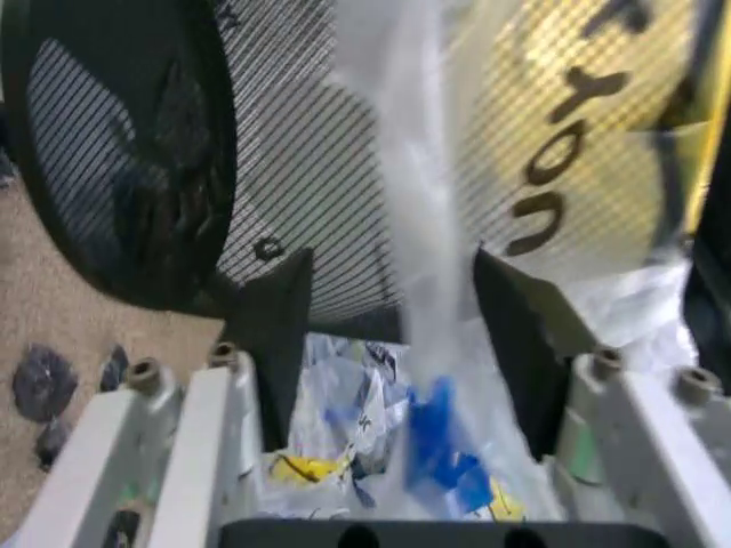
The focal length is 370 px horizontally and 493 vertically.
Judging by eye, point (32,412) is 38.5 cm from the camera.
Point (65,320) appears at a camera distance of 44.3 cm.
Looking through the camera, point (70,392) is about 42.6 cm away.
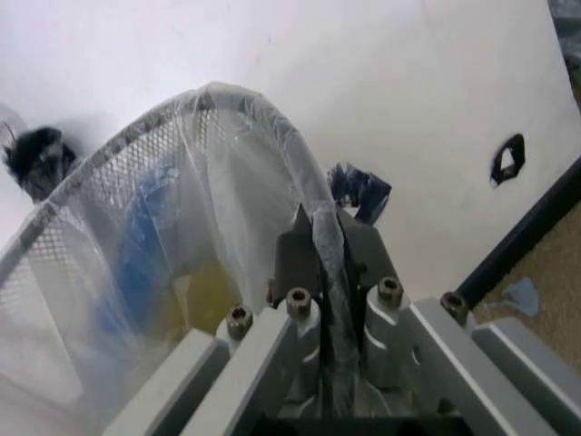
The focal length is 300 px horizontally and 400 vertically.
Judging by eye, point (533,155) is 44.2 cm from the camera.
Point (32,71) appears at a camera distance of 29.2 cm.
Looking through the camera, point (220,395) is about 6.1 cm away.
